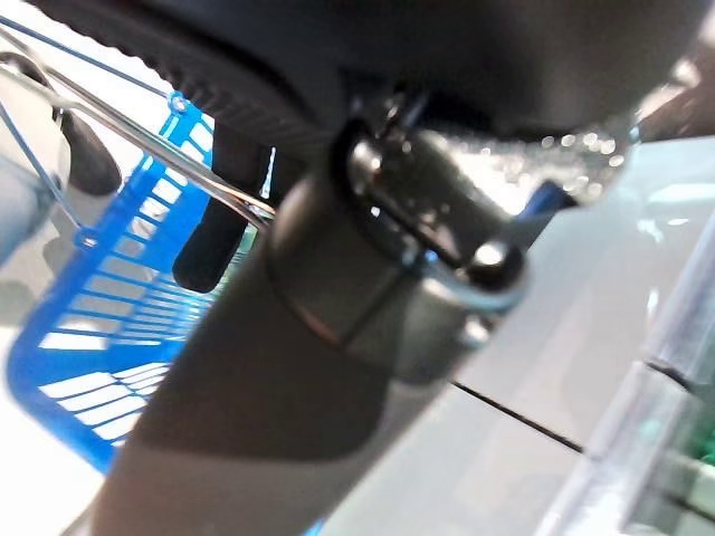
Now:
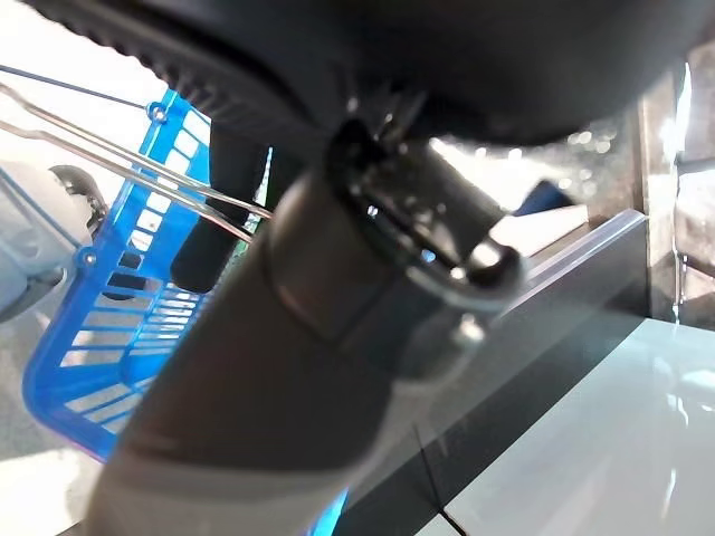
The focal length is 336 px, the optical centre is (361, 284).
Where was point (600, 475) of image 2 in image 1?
[569, 309]
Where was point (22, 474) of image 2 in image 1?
[38, 428]
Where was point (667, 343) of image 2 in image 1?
[630, 176]
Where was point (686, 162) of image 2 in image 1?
out of view
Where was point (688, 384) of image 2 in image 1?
[650, 210]
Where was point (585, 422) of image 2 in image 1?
[554, 268]
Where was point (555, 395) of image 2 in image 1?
[524, 251]
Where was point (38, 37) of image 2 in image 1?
out of view
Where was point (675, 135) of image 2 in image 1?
out of view
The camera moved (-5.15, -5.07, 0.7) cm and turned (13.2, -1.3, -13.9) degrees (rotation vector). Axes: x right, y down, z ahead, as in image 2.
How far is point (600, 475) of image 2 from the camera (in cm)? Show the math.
In image 1: (569, 309)
Lens distortion: small
Without the rotation = (569, 309) rotated by (-13.2, 1.3, 13.9) degrees = (571, 445)
Parallax in y = 445 - 475 = -30 px
Pixels from centre = 445 - 284 = 161 px
Depth = (focal length * move down - pixels from centre * move ahead) / parallax = (336 * (-5.07) - 161 * 0.7) / (-30) = (-1703.52 - 112.7) / (-30) = -1816.22 / (-30) = 60.5 cm
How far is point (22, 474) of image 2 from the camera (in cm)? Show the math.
In image 1: (38, 428)
Lens distortion: too large to triangulate
Estimated depth: about 39.6 cm
